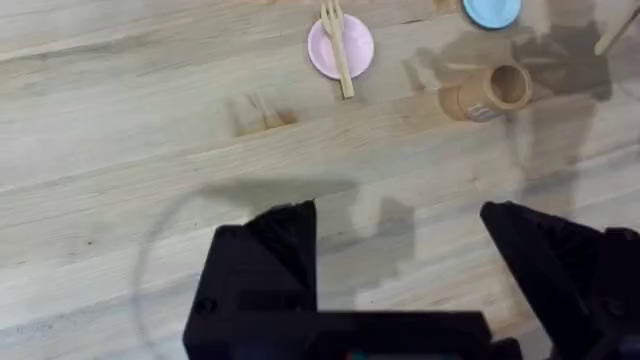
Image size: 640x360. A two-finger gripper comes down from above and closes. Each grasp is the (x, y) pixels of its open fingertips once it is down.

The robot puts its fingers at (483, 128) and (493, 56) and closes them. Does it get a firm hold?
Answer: Yes

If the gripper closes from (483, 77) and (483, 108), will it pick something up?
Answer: No

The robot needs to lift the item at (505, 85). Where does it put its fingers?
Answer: [[477, 63], [507, 122]]

